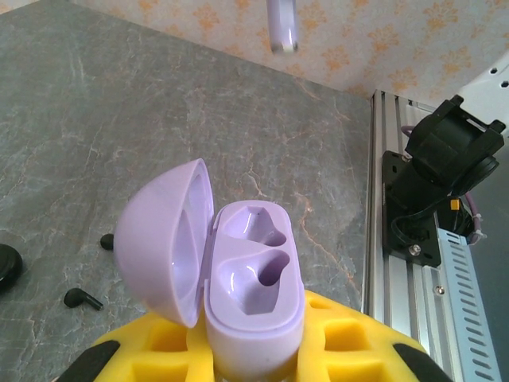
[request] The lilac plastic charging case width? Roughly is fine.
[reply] 0.04 m
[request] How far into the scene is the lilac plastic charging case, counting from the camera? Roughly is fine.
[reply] 0.07 m
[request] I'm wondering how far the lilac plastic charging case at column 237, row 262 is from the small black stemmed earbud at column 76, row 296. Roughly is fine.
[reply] 0.26 m
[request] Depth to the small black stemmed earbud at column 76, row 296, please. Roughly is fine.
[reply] 0.27 m
